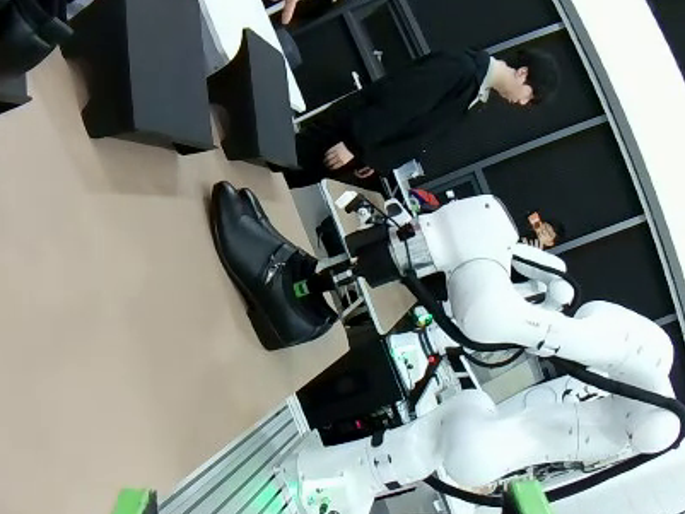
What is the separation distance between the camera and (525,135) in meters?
4.72

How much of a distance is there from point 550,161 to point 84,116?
4463 mm

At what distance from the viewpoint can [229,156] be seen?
1.08 meters

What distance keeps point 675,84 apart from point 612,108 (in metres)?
0.54

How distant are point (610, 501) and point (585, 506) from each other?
7.63 inches

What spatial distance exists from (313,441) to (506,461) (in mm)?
410

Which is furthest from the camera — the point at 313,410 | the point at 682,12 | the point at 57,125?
the point at 682,12

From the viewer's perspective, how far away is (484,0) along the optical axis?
483.4cm

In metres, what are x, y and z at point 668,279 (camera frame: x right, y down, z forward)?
(2.496, 0.117, 4.301)

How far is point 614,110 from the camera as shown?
14.366 feet

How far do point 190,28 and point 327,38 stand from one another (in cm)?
481.9

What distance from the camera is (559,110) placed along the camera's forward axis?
15.199ft

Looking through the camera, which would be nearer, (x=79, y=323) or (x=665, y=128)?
(x=79, y=323)

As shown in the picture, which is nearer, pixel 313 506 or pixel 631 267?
pixel 313 506

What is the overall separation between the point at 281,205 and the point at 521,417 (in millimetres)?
630

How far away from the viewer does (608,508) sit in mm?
3829

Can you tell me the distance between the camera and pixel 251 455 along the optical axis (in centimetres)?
101.2

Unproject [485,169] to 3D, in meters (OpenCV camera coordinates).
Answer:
(1.133, -0.704, 4.807)

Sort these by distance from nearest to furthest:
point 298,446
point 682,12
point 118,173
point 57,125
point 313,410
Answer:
1. point 57,125
2. point 118,173
3. point 298,446
4. point 313,410
5. point 682,12

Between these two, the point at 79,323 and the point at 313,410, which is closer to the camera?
the point at 79,323

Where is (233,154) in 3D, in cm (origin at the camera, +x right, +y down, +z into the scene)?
(-19.2, -18.3, 107.7)

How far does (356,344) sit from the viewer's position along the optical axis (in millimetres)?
2231

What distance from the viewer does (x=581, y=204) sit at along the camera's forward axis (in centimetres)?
460.3
